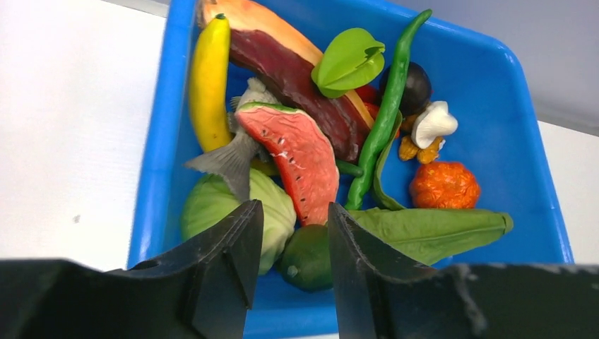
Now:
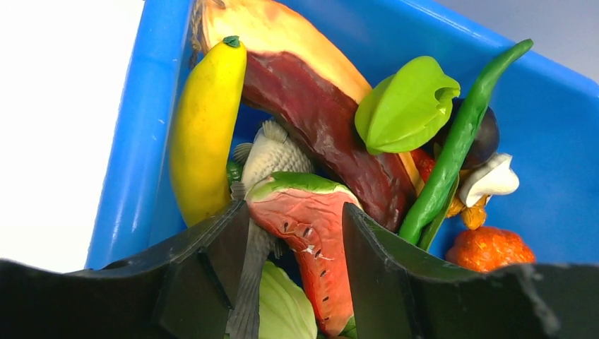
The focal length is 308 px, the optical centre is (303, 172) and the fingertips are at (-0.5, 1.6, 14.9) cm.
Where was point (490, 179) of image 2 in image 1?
[431, 120]
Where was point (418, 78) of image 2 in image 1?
[351, 40]
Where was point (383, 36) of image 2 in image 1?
[326, 18]
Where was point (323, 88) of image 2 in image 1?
[287, 54]
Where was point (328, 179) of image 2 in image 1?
[293, 108]
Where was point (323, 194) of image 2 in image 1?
[288, 114]
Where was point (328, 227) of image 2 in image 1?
[296, 140]
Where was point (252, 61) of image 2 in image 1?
[235, 35]
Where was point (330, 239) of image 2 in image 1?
[299, 150]
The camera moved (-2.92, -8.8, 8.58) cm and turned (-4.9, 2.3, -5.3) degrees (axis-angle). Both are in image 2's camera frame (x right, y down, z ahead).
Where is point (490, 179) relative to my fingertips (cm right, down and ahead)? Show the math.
Same point in image 1: (431, 120)
Lens distortion: small
With the camera's turn undone = (431, 120) rotated by (4.9, -2.3, 5.3) degrees = (424, 105)
Parallax in y = 105 - 179 = -74 px
Pixels from centre = 105 - 172 = -67 px
Depth = (focal length * move down - pixels from centre * move ahead) / parallax = (308 * (-8.8) - (-67) * 8.58) / (-74) = (-2710.4 - (-574.86)) / (-74) = -2135.54 / (-74) = 28.9 cm
Right of the camera ≈ 17.8 cm
Down from the camera ≈ 0.6 cm
Offset = (right, down, depth) - fingertips = (17.8, 0.6, 28.9) - (-0.5, 1.6, 14.9) = (18.3, -1.0, 14.0) cm
Would the fingertips close on that exact spot? no
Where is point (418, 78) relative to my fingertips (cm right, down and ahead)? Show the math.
Same point in image 1: (351, 40)
Lens distortion: small
With the camera's turn undone = (351, 40) rotated by (4.9, -2.3, 5.3) degrees = (354, 13)
Parallax in y = 13 - 78 = -65 px
Pixels from centre = 13 - 172 = -159 px
Depth = (focal length * move down - pixels from centre * move ahead) / parallax = (308 * (-8.8) - (-159) * 8.58) / (-65) = (-2710.4 - (-1364.22)) / (-65) = -1346.18 / (-65) = 20.7 cm
Right of the camera ≈ 7.8 cm
Down from the camera ≈ -6.5 cm
Offset = (right, down, depth) - fingertips = (7.8, -6.5, 20.7) - (-0.5, 1.6, 14.9) = (8.3, -8.1, 5.8) cm
Would the fingertips close on that exact spot? no
